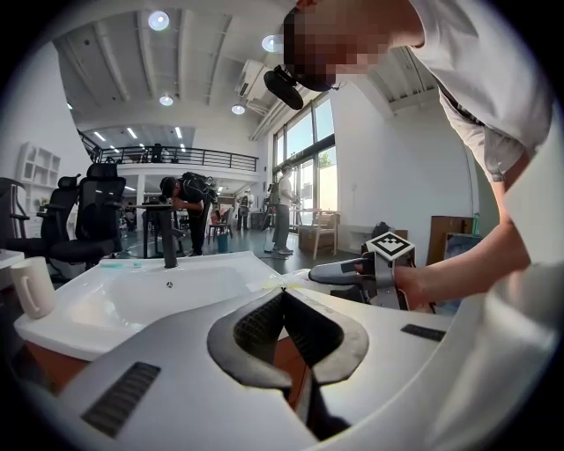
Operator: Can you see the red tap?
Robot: No
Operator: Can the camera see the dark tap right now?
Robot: Yes
